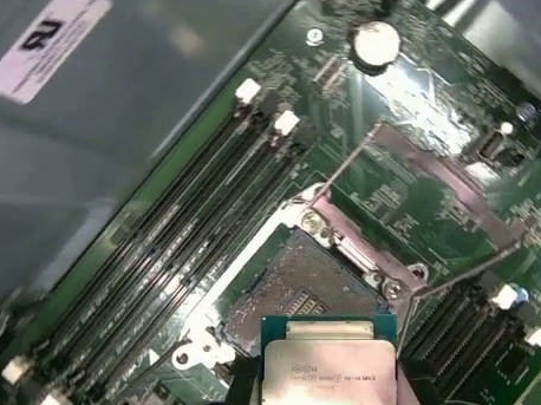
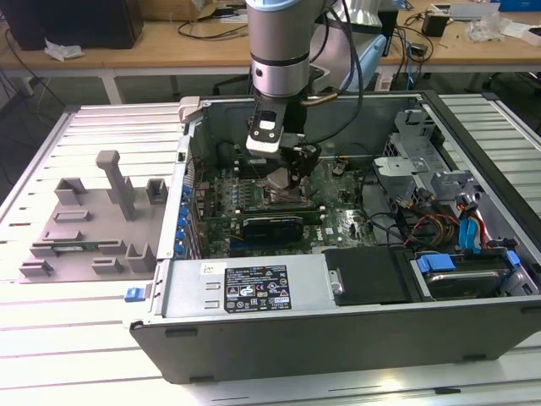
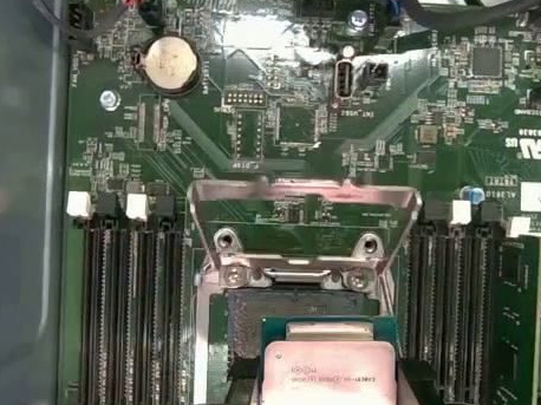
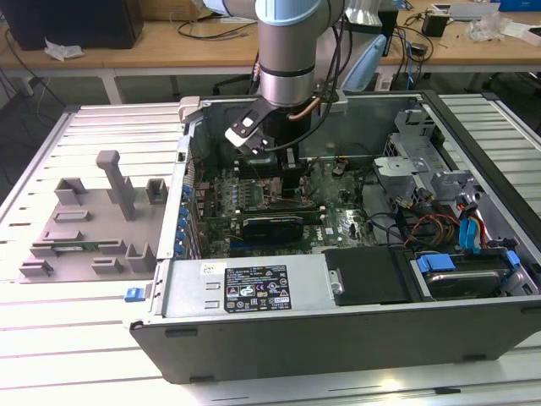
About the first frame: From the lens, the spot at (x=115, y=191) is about 196mm away.
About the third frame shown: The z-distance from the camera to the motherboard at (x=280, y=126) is 183mm.
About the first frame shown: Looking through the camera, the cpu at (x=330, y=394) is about 150mm away.
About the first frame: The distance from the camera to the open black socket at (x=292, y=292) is 204mm.
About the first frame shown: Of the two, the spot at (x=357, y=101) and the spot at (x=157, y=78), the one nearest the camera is the spot at (x=157, y=78).
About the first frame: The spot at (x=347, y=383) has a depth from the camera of 150mm.
